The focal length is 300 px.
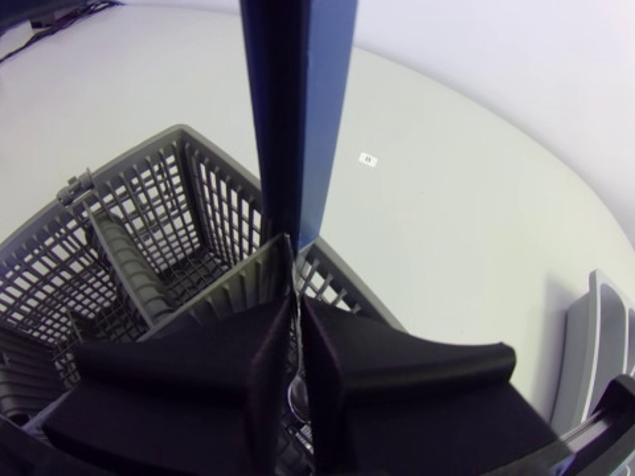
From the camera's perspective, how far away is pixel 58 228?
100 mm

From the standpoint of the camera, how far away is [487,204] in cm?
30.0

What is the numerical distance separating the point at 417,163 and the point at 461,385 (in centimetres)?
30.1

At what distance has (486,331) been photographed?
22.6 cm

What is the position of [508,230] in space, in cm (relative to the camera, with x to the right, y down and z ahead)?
(21.4, -0.5, 28.7)

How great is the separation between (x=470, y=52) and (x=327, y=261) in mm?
474

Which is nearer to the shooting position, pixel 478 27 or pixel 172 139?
pixel 172 139

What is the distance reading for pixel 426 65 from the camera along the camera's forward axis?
1.396 ft

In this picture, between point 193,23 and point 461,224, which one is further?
point 193,23

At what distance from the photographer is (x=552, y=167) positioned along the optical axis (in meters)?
0.383

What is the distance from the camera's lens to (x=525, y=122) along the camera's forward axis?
414 mm

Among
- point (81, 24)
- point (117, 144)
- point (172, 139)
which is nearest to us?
point (172, 139)

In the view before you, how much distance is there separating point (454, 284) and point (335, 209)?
12.5 centimetres

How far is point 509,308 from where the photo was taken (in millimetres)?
240

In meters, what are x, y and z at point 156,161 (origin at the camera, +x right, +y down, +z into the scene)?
(-0.075, -0.035, 0.123)

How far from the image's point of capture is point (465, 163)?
12.87 inches

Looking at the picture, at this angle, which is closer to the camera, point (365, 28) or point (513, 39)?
point (513, 39)

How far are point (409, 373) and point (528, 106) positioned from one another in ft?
1.815

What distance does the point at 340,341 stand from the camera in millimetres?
57

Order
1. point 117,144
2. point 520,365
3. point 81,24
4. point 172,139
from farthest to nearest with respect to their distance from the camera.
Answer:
1. point 81,24
2. point 117,144
3. point 520,365
4. point 172,139

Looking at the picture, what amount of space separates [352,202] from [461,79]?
1.156 feet

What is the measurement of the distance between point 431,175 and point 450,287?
0.417ft

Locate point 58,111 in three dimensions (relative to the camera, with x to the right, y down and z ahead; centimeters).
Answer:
(-34.8, -16.7, 26.6)
